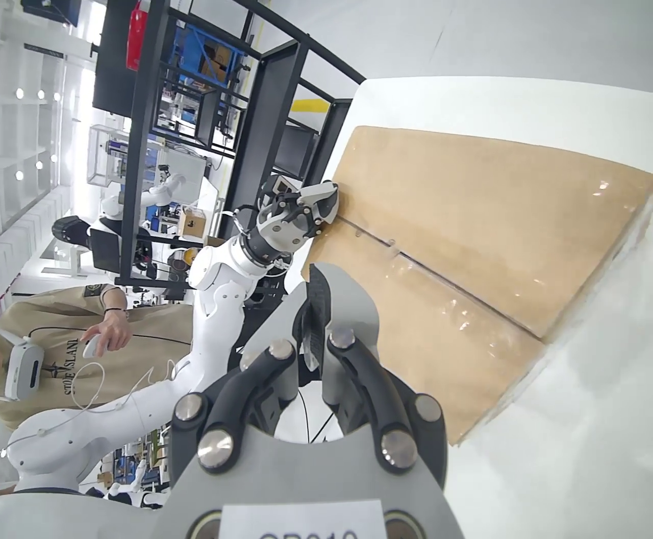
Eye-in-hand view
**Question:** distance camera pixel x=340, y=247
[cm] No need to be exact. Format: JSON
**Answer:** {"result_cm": 33}

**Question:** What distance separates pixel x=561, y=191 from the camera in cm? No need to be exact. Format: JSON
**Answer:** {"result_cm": 16}

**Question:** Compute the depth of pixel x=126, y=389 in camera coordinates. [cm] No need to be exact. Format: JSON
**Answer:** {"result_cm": 69}

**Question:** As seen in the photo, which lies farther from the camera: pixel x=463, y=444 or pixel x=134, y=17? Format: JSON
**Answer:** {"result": "pixel x=134, y=17"}

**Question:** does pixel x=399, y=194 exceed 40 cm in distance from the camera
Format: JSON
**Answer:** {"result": false}

